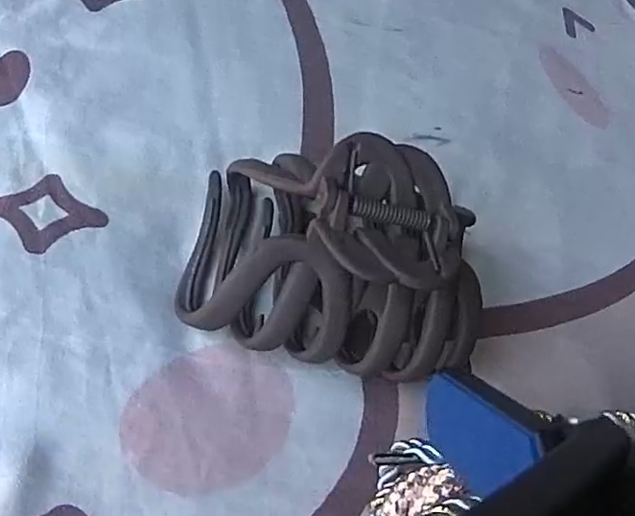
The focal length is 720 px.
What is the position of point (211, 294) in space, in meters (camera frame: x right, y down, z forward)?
(-0.030, 0.011, 0.203)

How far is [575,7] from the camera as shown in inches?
14.22

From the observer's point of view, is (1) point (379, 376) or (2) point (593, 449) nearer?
(2) point (593, 449)

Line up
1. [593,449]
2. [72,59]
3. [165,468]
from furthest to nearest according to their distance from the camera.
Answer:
[72,59]
[165,468]
[593,449]

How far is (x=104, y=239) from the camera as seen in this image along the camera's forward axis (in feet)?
0.666

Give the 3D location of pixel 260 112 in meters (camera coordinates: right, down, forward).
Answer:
(-0.019, -0.051, 0.247)

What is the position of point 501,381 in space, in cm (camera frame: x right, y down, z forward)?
(6.2, 4.1, 23.2)

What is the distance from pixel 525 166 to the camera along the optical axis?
283 mm

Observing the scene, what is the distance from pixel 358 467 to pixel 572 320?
4.16 inches

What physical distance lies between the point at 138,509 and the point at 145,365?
40 mm

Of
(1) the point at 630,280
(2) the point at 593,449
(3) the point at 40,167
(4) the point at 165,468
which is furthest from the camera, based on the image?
(1) the point at 630,280

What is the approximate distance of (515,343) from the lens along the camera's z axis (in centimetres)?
24.1

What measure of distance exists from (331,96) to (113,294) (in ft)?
0.378

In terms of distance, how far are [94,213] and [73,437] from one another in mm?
68

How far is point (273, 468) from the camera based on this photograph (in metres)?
0.192

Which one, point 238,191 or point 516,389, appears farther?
point 516,389

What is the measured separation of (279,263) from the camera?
18.3 cm

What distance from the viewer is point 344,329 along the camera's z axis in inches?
7.51

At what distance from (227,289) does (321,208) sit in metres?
0.032

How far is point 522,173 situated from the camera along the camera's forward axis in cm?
28.1

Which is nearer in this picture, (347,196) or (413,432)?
(347,196)

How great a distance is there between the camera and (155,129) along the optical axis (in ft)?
0.746

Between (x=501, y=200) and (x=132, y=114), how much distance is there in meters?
0.140
